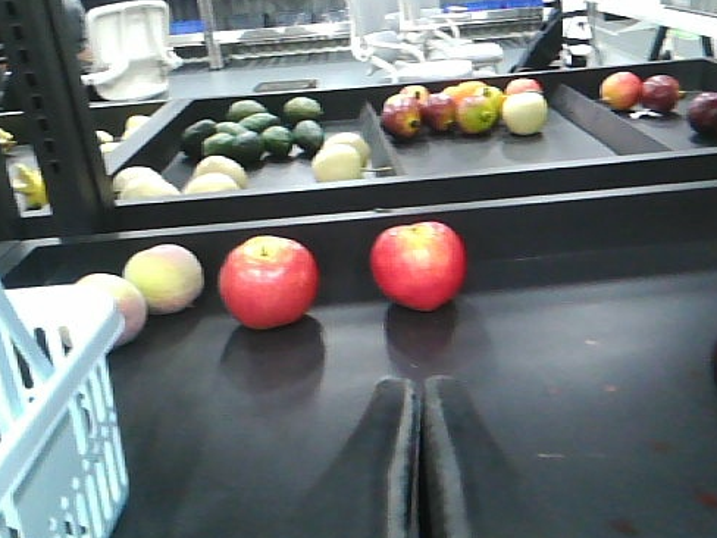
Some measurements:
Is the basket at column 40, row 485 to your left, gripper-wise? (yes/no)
yes

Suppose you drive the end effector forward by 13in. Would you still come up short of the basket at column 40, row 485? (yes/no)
no

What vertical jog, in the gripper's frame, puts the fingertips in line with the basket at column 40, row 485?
7.1in down

